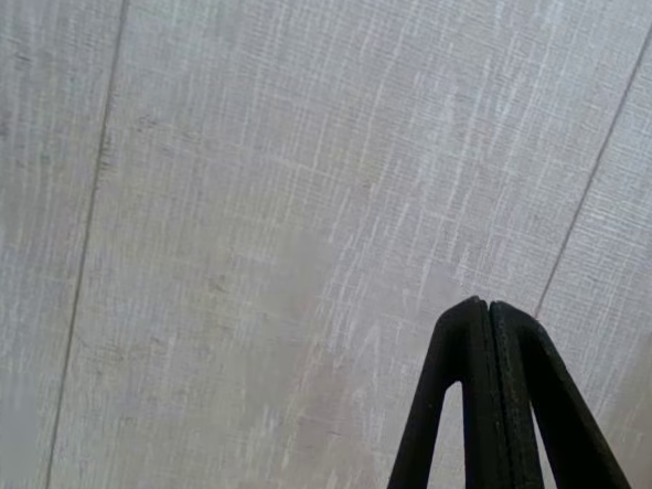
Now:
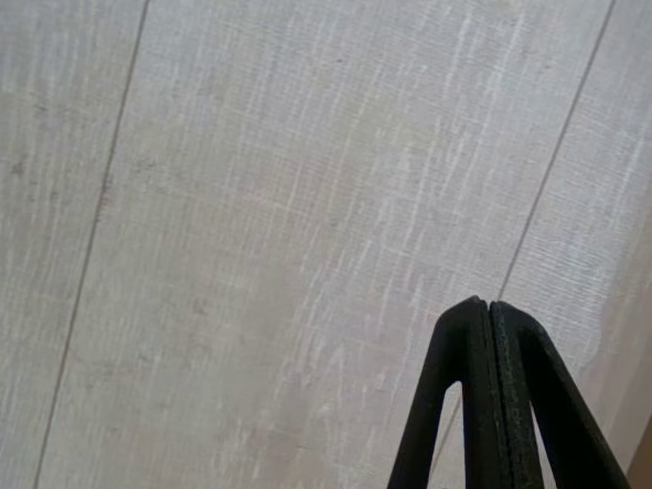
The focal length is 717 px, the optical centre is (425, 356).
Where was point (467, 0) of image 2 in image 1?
out of view
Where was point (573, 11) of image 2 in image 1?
out of view
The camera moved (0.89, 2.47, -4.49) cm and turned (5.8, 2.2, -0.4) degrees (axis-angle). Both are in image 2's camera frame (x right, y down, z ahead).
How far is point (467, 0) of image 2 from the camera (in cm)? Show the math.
Same point in image 1: out of view, so can't triangulate
Depth ≈ 35.5 cm
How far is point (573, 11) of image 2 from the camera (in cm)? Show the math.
Same point in image 1: out of view, so can't triangulate
Depth ≈ 36.4 cm
